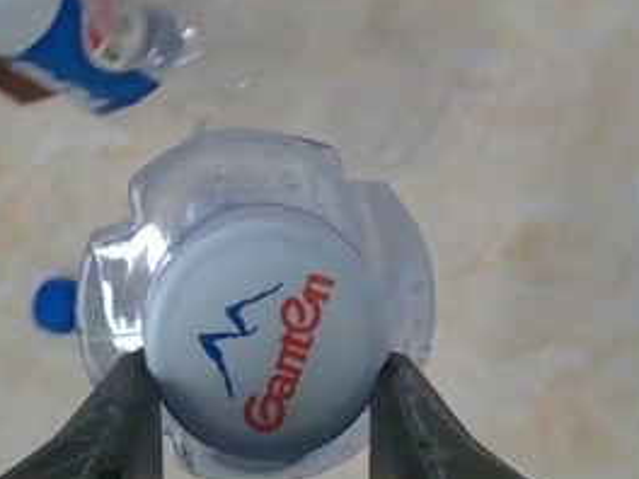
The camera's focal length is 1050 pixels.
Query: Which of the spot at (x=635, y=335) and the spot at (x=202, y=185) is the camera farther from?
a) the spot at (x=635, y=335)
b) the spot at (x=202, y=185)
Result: a)
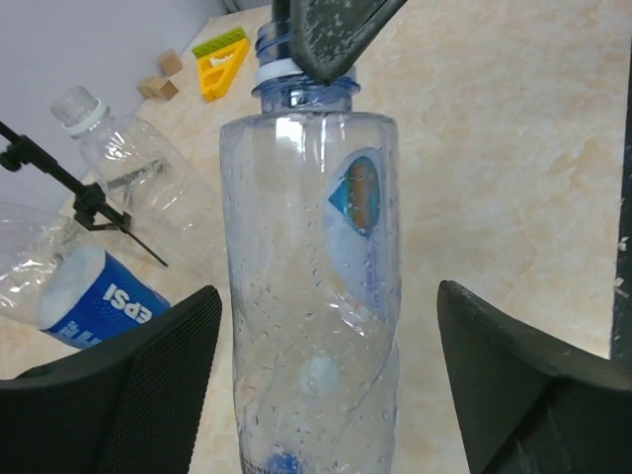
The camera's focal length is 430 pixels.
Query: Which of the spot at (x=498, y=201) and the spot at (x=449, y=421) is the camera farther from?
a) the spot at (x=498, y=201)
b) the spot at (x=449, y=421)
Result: a)
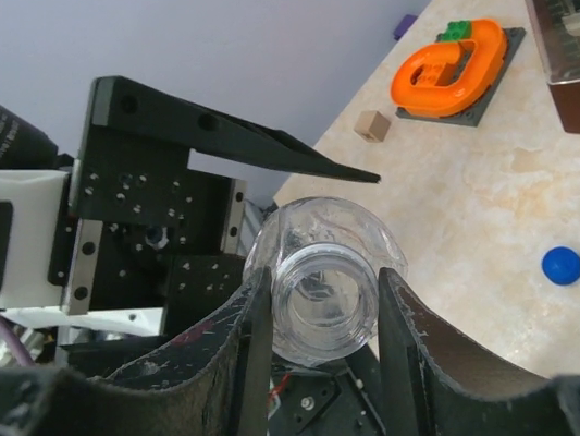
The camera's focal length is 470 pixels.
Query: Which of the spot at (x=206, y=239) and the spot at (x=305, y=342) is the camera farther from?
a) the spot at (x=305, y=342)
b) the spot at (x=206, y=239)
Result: b)
